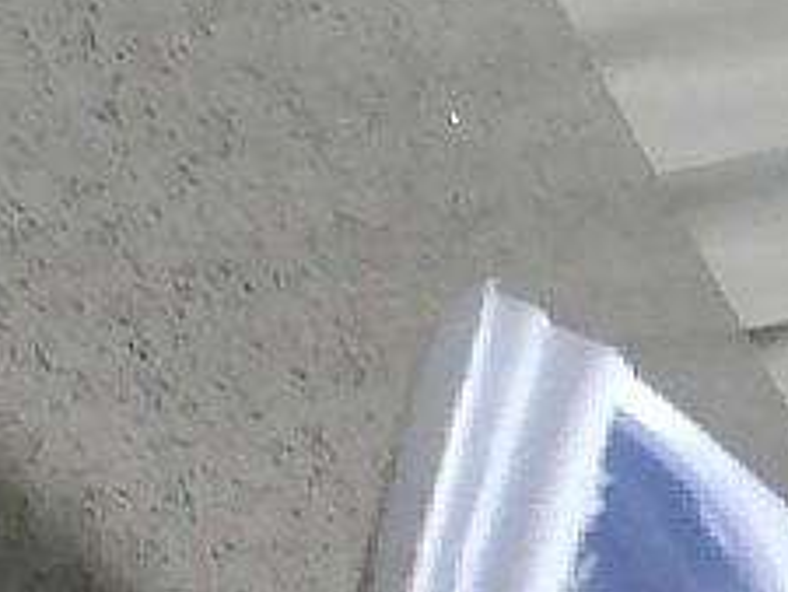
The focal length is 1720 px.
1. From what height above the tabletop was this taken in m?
about 0.212 meters
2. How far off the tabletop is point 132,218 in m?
about 0.000 meters
